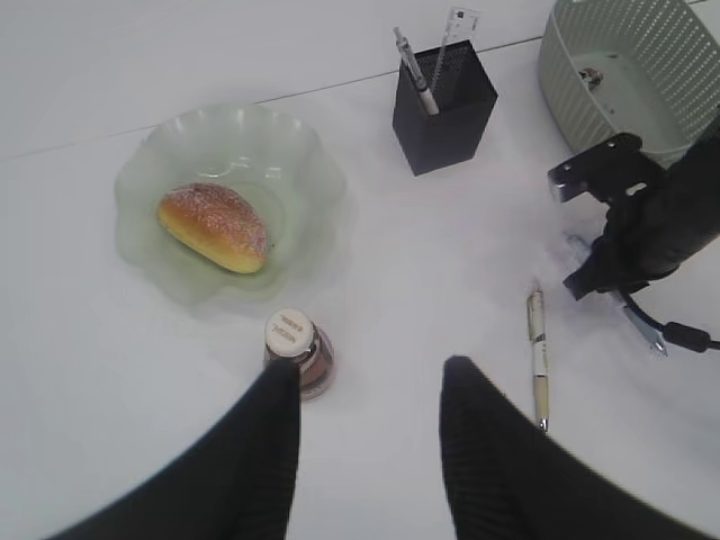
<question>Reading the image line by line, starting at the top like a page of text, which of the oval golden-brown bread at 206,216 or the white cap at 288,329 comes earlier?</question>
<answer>the oval golden-brown bread</answer>
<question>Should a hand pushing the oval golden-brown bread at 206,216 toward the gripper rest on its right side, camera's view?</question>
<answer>no</answer>
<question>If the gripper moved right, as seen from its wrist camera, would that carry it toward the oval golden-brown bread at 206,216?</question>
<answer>no</answer>
